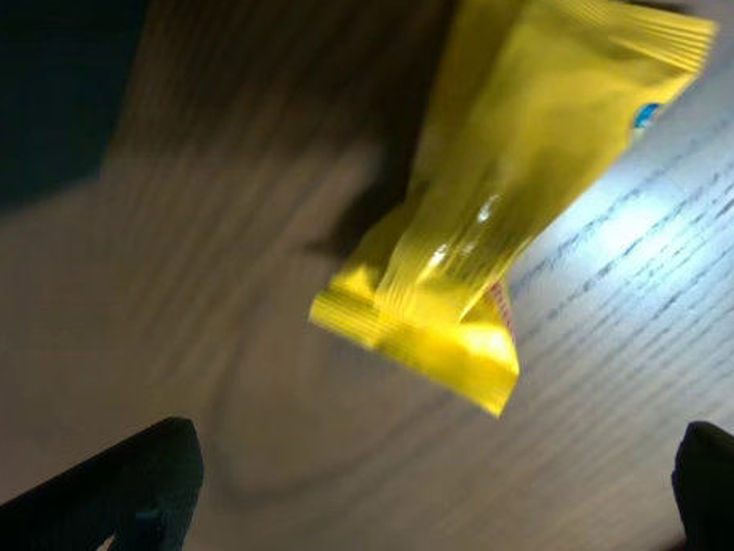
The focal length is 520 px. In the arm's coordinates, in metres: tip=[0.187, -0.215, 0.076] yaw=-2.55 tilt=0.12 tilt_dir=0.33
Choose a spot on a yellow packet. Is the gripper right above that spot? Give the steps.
Yellow packet: at (568, 61)
Where the gripper would land: (453, 305)
Error right in the picture ≈ 0.026 m
Error up in the picture ≈ 0.063 m
Picture right, in the arm's axes = (cos(yaw), sin(yaw)) = (cos(-2.55), sin(-2.55)) = (-0.830, -0.558)
Picture up, in the arm's axes = (-sin(yaw), cos(yaw)) = (0.558, -0.830)
Move = error right · picture right + error up · picture up = 0.026 · (-0.830, -0.558) + 0.063 · (0.558, -0.830) = (0.014, -0.067) m
Target = tip + move = (0.187, -0.215) + (0.014, -0.067) = (0.201, -0.282) m
Length of the move = √(0.014² + (-0.067)²) = 0.068 m
Lined up (within 0.02 m)? 0.068 ≥ 0.02, so no
